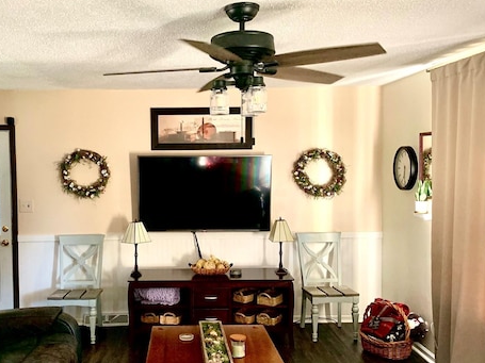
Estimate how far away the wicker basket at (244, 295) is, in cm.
443.9
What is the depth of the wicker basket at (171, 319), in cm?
437.1
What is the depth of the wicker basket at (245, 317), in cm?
440.2
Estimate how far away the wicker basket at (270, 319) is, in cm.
439.1
